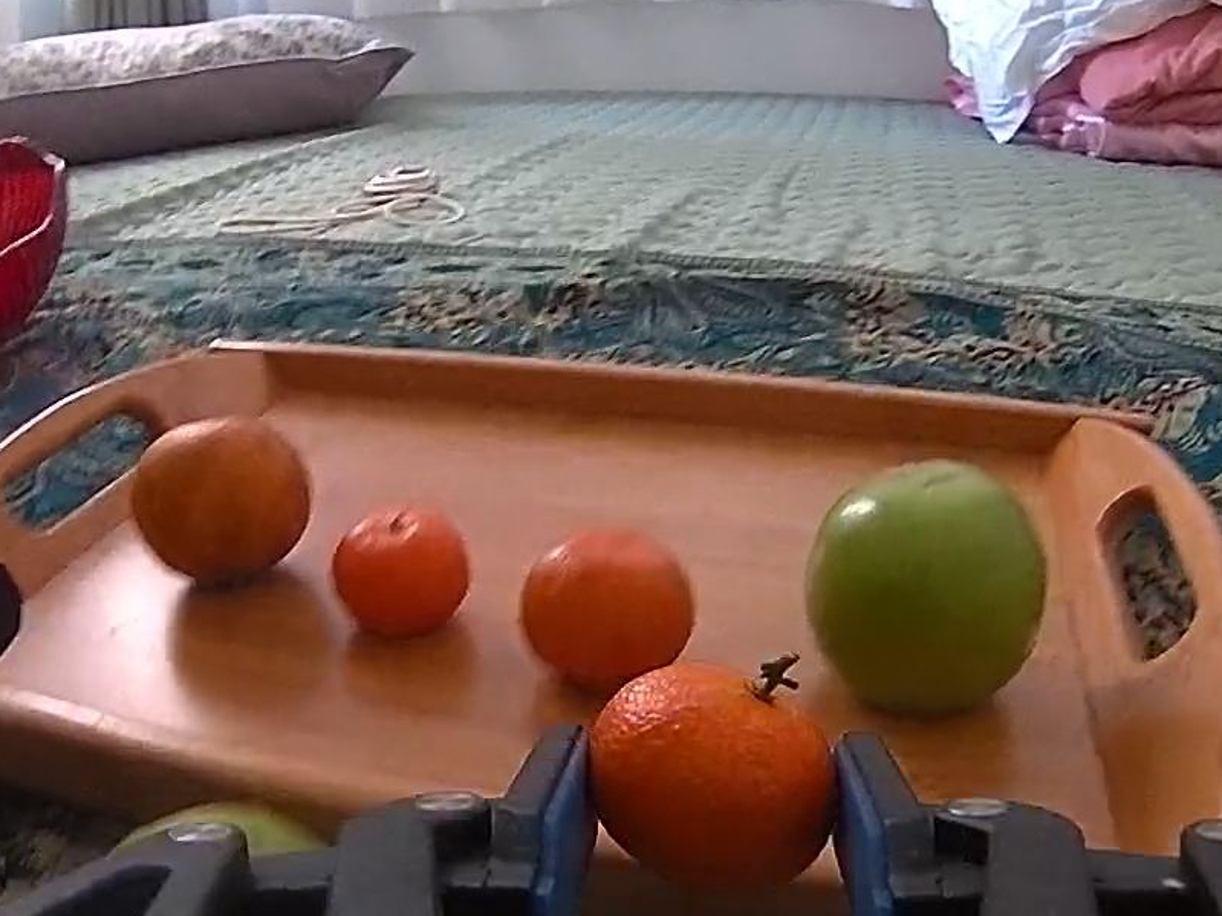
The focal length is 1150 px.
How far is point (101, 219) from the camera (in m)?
0.842
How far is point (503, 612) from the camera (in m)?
0.306
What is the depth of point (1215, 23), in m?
1.222
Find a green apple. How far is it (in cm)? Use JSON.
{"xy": [927, 560], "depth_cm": 25.0}
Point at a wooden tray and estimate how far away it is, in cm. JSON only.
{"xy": [1097, 747], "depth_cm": 25.5}
